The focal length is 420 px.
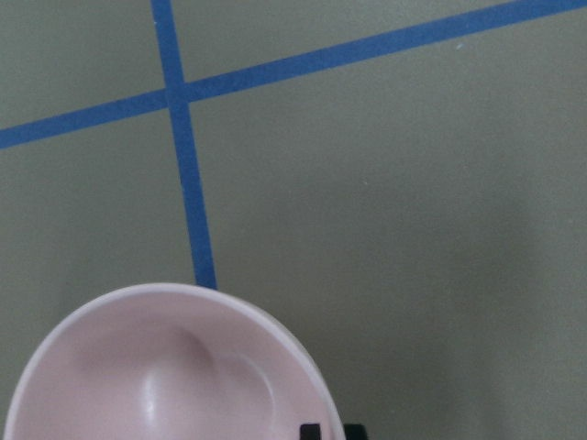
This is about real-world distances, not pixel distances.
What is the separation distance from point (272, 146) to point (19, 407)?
148 mm

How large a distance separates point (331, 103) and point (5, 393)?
8.79 inches

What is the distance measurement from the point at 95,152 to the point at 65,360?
0.102m

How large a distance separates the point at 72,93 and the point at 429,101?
7.01 inches

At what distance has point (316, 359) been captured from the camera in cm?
19.5

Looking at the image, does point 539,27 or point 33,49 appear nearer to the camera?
point 539,27

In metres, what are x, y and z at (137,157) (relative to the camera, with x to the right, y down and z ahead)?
(-0.078, -0.031, 0.211)

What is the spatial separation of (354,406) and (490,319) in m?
0.071

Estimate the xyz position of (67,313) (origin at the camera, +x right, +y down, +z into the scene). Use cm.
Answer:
(-11.5, 4.8, 21.5)

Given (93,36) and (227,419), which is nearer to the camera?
(227,419)

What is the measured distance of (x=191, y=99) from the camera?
0.209 m

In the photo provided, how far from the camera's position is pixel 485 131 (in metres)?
0.186

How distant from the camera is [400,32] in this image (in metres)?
0.194

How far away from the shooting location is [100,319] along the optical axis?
0.170m

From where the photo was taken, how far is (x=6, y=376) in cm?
21.8

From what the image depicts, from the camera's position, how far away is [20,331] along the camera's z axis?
0.713ft

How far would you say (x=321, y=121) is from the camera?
0.198 meters

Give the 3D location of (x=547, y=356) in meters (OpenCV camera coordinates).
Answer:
(0.107, 0.058, 0.178)

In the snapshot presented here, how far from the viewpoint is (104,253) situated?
212mm

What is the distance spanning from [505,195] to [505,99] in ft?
0.139

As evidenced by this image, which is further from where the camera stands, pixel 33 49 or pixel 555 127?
pixel 33 49
